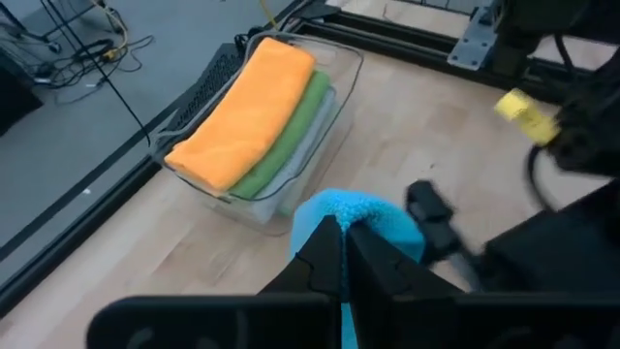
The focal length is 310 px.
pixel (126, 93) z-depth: 76.2 inches
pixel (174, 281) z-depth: 14.3 inches
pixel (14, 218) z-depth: 59.2 inches
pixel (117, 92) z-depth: 76.0 inches
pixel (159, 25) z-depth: 91.8 inches
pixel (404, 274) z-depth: 2.6 inches
